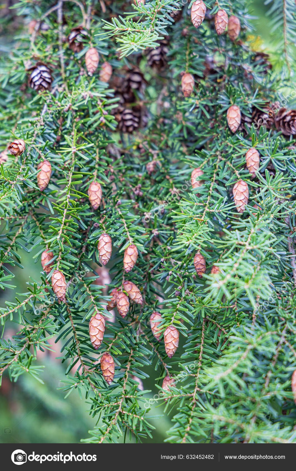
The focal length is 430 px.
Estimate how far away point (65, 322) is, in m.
0.283
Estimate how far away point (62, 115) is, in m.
0.316
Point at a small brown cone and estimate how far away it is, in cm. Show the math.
Position in the image: (96, 330)
Endpoints: (95, 349), (98, 312)
Size in the image = sqrt((98 - 95)^2 + (349 - 312)^2) = 37 px
Physical size ≈ 2.3 cm
Distance from the camera = focal length * physical size / size in the image = 430 * 2.3 / 37 = 26.7 cm
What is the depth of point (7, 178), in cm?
27.0
